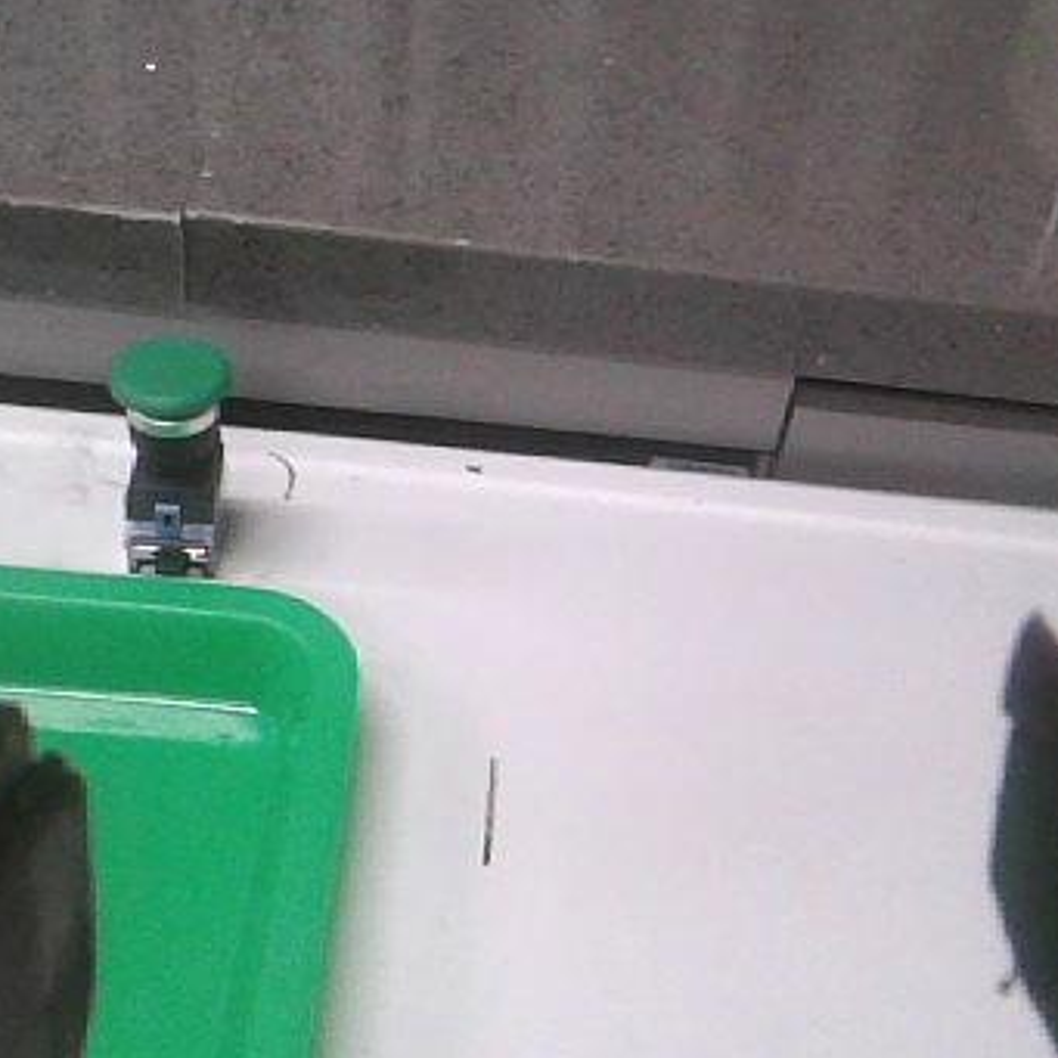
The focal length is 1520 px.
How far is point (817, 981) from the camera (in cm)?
41.7
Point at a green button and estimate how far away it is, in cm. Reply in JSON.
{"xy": [169, 380], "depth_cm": 48.0}
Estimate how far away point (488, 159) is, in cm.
57.9
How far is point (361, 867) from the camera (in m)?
0.43
